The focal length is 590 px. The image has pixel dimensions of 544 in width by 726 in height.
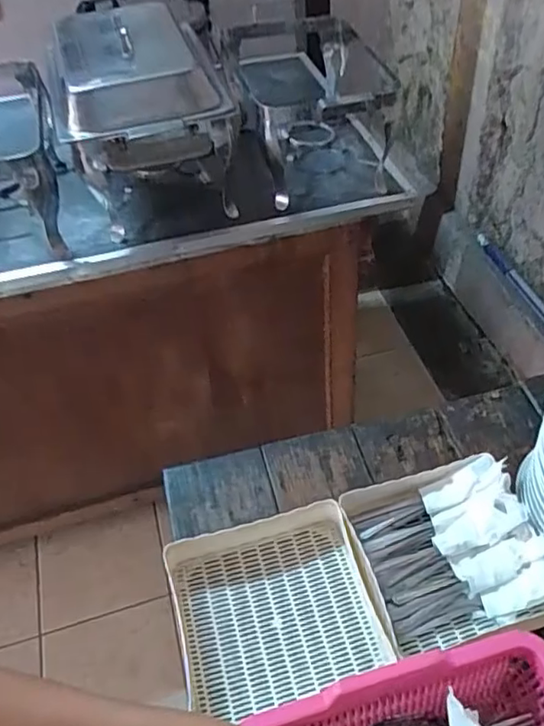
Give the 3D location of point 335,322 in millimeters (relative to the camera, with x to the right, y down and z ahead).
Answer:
(137, -83, 1249)

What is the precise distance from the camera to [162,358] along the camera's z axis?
123.5 cm

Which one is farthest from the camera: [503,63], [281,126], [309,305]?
[503,63]

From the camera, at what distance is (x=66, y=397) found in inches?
49.81

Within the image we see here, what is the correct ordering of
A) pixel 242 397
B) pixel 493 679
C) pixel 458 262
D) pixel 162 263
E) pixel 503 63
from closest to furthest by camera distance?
pixel 493 679
pixel 162 263
pixel 242 397
pixel 503 63
pixel 458 262

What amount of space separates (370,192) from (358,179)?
0.043 metres

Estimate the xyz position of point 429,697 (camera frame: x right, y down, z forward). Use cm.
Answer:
(15.1, 32.3, 53.3)

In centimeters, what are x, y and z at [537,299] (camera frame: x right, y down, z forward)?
(78.5, -18.6, 169.8)

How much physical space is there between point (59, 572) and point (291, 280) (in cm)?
89.8

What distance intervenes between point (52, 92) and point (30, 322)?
0.376 metres

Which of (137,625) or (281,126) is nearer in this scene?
(281,126)

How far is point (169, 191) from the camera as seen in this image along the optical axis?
3.736 feet

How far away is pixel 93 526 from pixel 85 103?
0.954 m

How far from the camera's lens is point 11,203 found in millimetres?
1029

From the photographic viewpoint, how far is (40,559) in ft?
4.769

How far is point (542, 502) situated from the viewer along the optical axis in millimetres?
645

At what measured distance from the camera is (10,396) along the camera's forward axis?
1234mm

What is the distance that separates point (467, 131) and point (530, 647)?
1.718 m

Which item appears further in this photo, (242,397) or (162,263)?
(242,397)

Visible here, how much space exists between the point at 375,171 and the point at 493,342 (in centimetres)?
92.7

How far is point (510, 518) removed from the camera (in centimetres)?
65.9

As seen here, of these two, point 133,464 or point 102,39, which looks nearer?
point 102,39

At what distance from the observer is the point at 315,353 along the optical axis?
1.286 m
